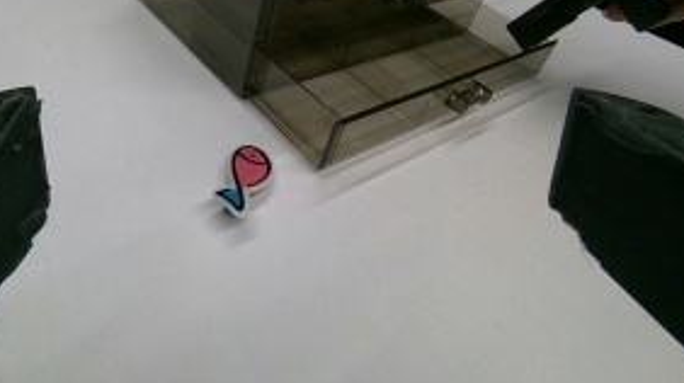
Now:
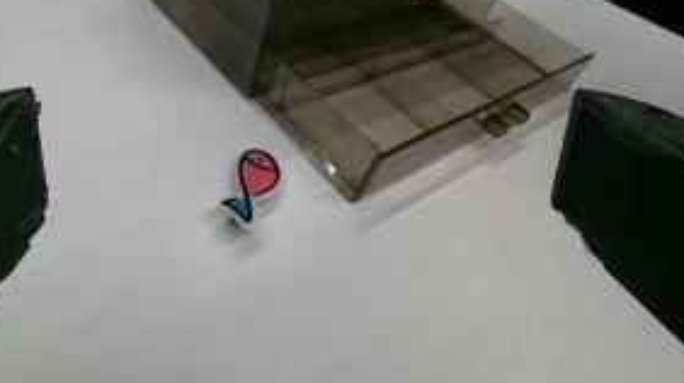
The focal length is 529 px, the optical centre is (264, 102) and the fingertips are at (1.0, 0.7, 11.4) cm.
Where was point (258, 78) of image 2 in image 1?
[250, 80]
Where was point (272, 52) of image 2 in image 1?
[263, 53]
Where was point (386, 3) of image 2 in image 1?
[373, 8]
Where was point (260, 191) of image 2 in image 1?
[252, 183]
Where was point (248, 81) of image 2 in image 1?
[241, 82]
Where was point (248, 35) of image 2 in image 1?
[241, 38]
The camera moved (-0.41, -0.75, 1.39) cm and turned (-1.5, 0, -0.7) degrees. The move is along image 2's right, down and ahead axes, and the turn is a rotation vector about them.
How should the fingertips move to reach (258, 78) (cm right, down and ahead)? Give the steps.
In image 1: (250, 80)
Lens distortion: small
Without the rotation = (250, 80) rotated by (1.5, 0, 0.7) degrees = (250, 66)
Disparity in y = 66 - 78 = -12 px
Pixels from centre = 66 - 102 = -36 px
Depth = (focal length * move down - pixels from centre * move ahead) / disparity = (529 * (-0.75) - (-36) * 1.39) / (-12) = (-396.75 - (-50.04)) / (-12) = -346.71 / (-12) = 28.9 cm
Right of the camera = (x - centre x) * depth / focal length = (258 - 264) * 28.9 / 529 = -0.3 cm
Down from the camera = (y - centre y) * depth / focal length = (78 - 102) * 28.9 / 529 = -1.3 cm
Offset = (right, down, depth) - fingertips = (-0.3, -1.3, 28.9) - (1.0, 0.7, 11.4) = (-1.3, -2.0, 17.5) cm
Between the fingers? no
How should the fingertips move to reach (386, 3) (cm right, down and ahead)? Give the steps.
In image 1: (373, 8)
Lens distortion: small, but the point shifts too little to triangulate reliably
Depth ≈ 31.2 cm
Right of the camera = (x - centre x) * depth / focal length = (386 - 264) * 31.2 / 529 = 7.2 cm
Down from the camera = (y - centre y) * depth / focal length = (3 - 102) * 31.2 / 529 = -5.8 cm
Offset = (right, down, depth) - fingertips = (7.2, -5.8, 31.2) - (1.0, 0.7, 11.4) = (6.2, -6.5, 19.8) cm
Between the fingers? no
